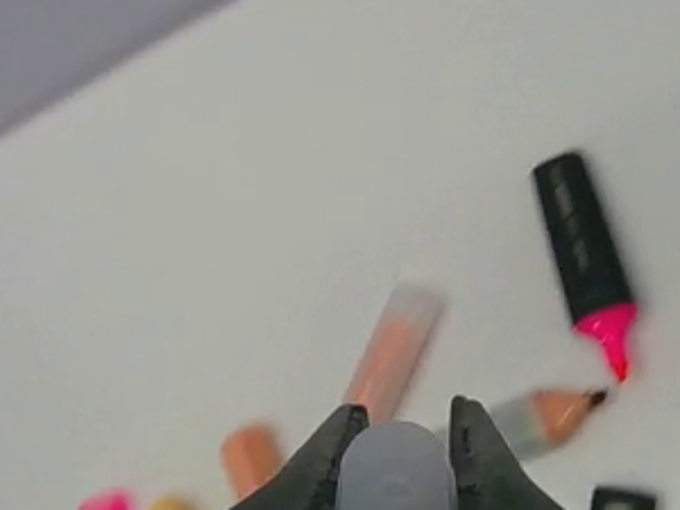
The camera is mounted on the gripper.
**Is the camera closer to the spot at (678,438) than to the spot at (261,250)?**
Yes

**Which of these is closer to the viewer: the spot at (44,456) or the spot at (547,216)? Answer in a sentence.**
Looking at the spot at (44,456) and the spot at (547,216), what sits nearer the lens is the spot at (547,216).

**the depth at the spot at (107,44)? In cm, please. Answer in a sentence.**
Looking through the camera, the spot at (107,44) is about 55 cm away.

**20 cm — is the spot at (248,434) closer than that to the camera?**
No

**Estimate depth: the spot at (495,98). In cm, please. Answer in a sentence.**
The spot at (495,98) is at a depth of 41 cm.

